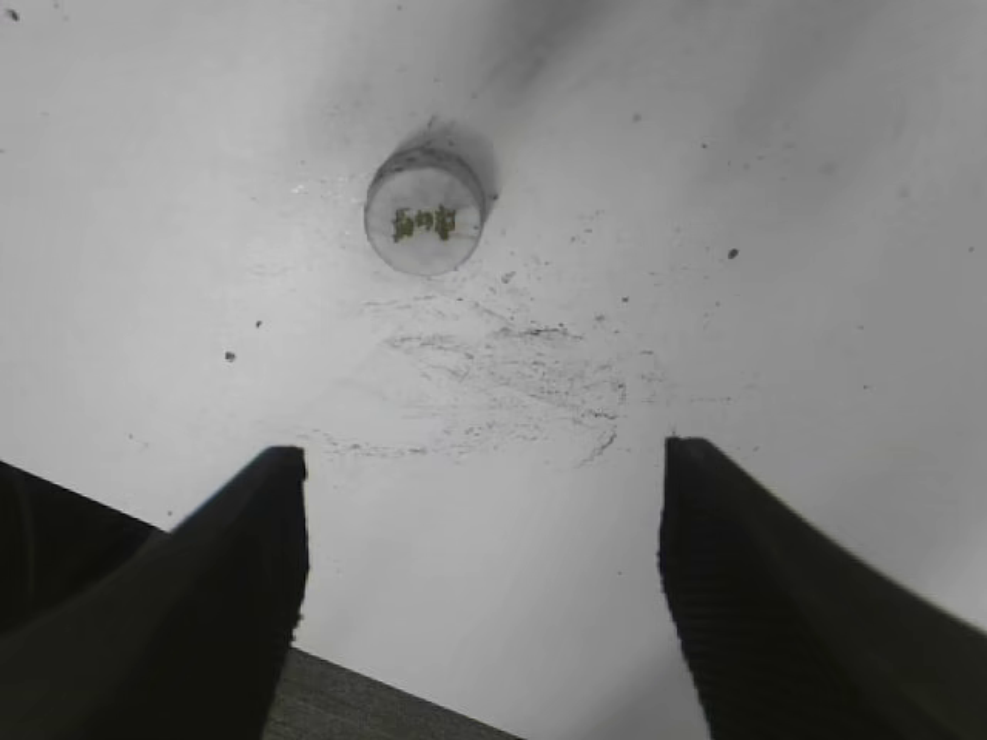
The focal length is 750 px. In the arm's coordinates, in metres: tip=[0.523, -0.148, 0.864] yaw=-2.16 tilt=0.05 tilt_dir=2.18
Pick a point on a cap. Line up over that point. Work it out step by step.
Cap: at (424, 215)
Where the gripper would land: (489, 279)
Offset right in the picture: about -0.016 m
Offset up in the picture: about 0.022 m
Picture right, in the arm's axes = (cos(yaw), sin(yaw)) = (cos(-2.16), sin(-2.16)) = (-0.556, -0.831)
Picture up, in the arm's axes = (-sin(yaw), cos(yaw)) = (0.831, -0.556)
Move = offset right * picture right + offset up * picture up = -0.016 * (-0.556, -0.831) + 0.022 * (0.831, -0.556) = (0.027, 0.001) m
Target = tip + move = (0.523, -0.148) + (0.027, 0.001) = (0.550, -0.147) m
Distance to move = sqrt(0.027^2 + 0.001^2) = 0.027 m
Already lined up (within 0.02 m)? 0.027 >= 0.02, so no
